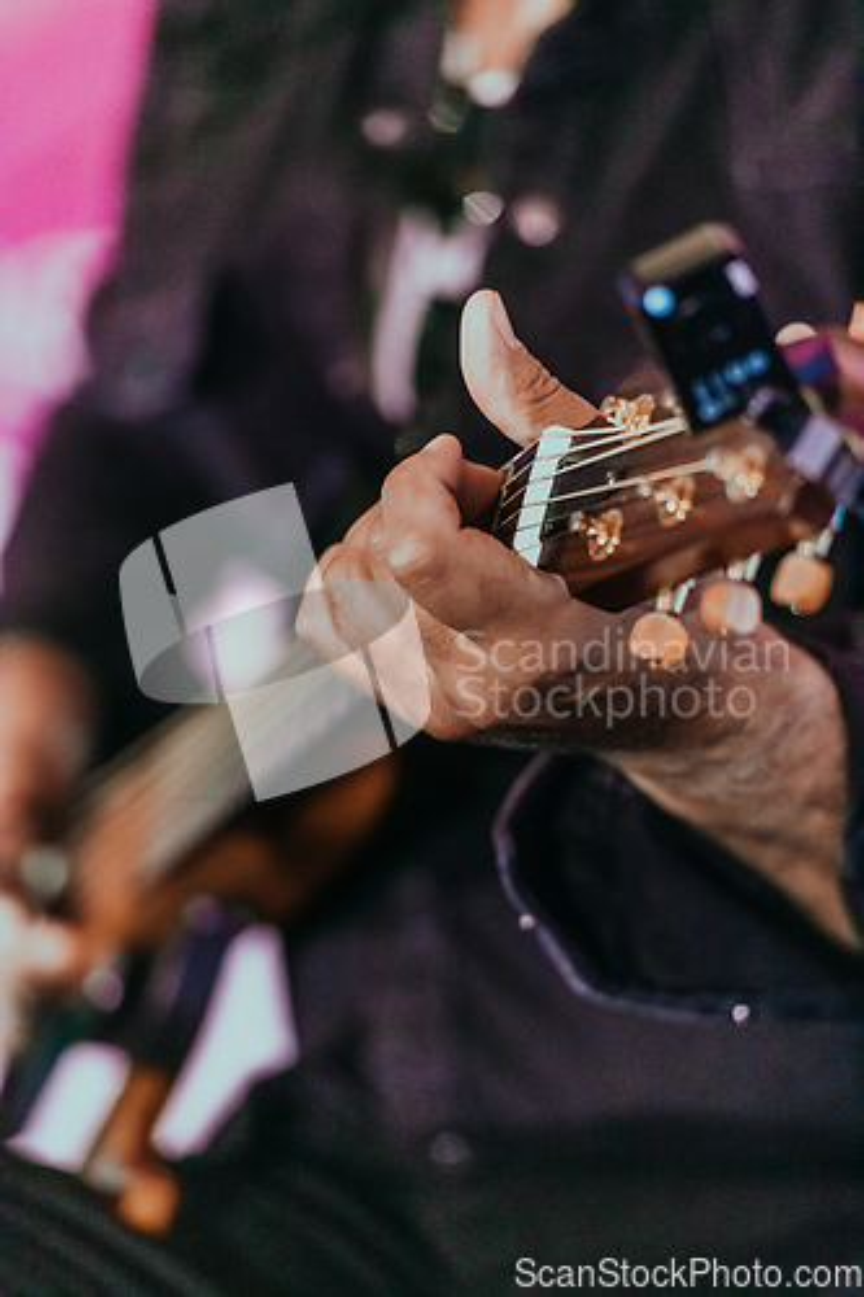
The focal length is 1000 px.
The estimated depth of the tuning peg at pixel <805, 571> from the camera is 27.1 centimeters.
As far as I can tell, the point at <761, 380> is 26.9 centimeters from the camera.
A string stretched from the tuning peg at pixel <805, 571> to the point at <761, 380> would measure 5.3 centimeters.
The point at <704, 364> is at a depth of 27.1 centimeters.
Looking through the camera, the point at <691, 258> is about 26.6 centimeters away.
The distance from the camera to the point at <559, 649> is 35.6 centimeters.
The point at <559, 649> lies at a distance from the point at <704, 364> of about 11.8 centimeters.
